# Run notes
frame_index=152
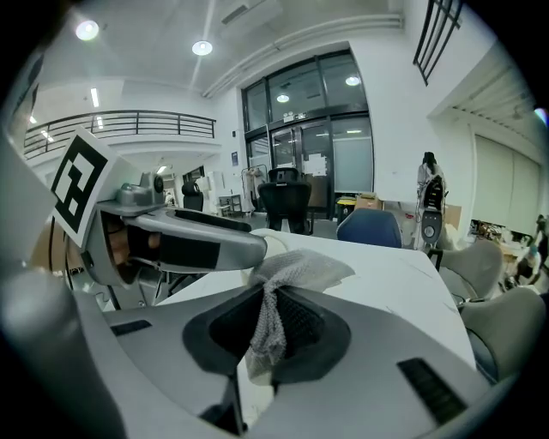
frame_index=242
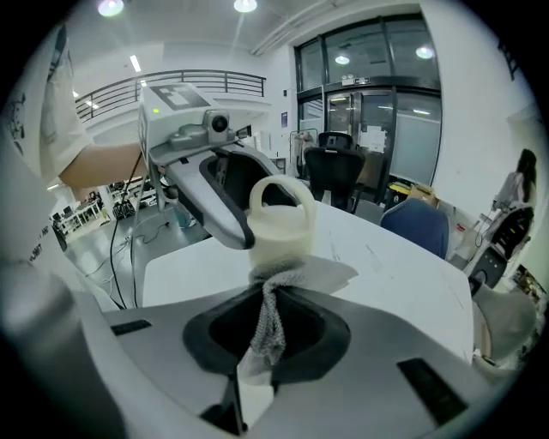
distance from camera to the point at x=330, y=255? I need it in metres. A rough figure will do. 0.3 m
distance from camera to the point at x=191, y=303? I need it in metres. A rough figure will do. 0.2 m
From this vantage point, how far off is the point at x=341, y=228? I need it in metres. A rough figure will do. 0.4 m
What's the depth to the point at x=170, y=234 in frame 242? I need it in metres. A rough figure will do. 1.8 m
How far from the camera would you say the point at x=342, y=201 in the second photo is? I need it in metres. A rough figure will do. 1.1 m
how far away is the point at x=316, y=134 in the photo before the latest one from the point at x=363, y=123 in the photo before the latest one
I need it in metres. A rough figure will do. 1.1 m
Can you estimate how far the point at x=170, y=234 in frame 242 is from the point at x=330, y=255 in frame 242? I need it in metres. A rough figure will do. 2.3 m
